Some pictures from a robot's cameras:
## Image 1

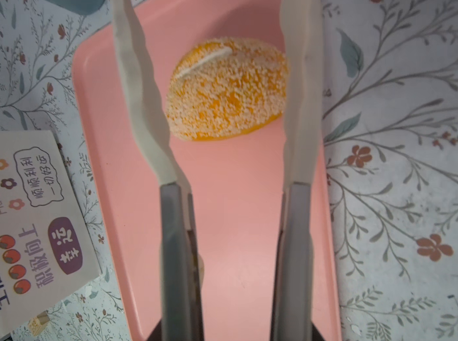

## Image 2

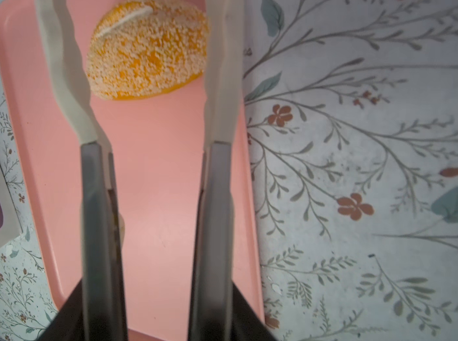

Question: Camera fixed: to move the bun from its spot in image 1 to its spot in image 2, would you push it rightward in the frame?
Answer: no

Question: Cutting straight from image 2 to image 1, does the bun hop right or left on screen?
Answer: right

